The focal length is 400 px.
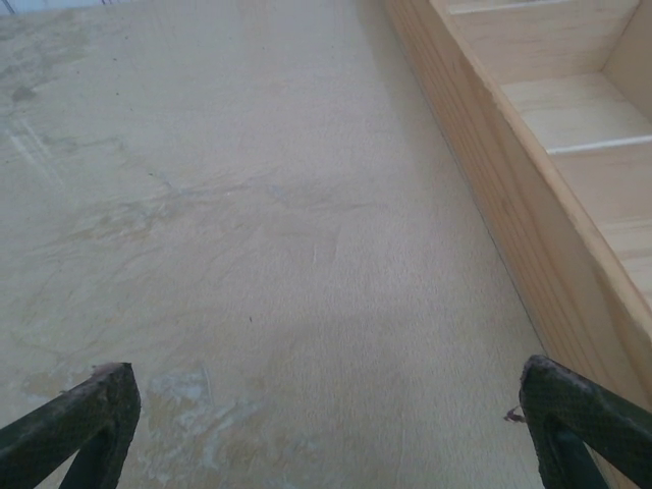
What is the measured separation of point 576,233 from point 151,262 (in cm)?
17.1

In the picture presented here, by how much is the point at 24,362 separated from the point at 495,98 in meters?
0.218

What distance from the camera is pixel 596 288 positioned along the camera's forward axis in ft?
0.382

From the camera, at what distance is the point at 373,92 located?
0.251 metres

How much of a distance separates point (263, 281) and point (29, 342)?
0.100 metres

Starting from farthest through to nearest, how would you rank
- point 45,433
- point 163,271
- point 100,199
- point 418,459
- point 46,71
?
point 46,71, point 100,199, point 163,271, point 418,459, point 45,433

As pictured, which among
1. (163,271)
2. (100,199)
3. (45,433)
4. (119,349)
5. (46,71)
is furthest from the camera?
(46,71)

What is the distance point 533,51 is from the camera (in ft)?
0.742

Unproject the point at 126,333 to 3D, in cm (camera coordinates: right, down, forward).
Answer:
(-8.1, 3.8, 16.4)

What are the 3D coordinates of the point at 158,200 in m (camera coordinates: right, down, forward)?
(-0.086, -0.022, 0.207)

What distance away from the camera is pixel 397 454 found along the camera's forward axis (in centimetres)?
13.3

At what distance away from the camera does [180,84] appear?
26.9 centimetres

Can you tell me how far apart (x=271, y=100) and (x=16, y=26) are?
0.254 meters

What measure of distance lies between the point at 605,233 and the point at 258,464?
0.173m

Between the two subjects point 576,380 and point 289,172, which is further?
point 289,172

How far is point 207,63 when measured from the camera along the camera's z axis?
0.924 feet

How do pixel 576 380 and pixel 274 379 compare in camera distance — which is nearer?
pixel 576 380

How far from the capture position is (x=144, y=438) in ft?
0.459

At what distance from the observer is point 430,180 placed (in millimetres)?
204

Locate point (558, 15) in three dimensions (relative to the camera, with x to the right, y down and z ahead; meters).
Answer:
(0.127, -0.121, 0.210)

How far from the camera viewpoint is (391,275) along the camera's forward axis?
173 mm

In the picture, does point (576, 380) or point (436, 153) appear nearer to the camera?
point (576, 380)

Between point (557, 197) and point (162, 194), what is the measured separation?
0.594 ft
